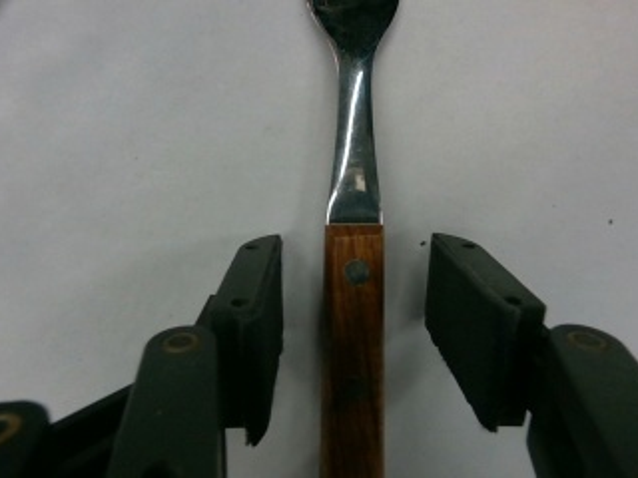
Could you estimate how far the fork @ 355,150 is from the camera? [cm]
10.6 cm

what depth is the surface at 158,102 at
[cm]
10.8 cm

In this photo, does the surface at 555,371 lie less than 4 cm from the point the shot was taken from? Answer yes or no.
No

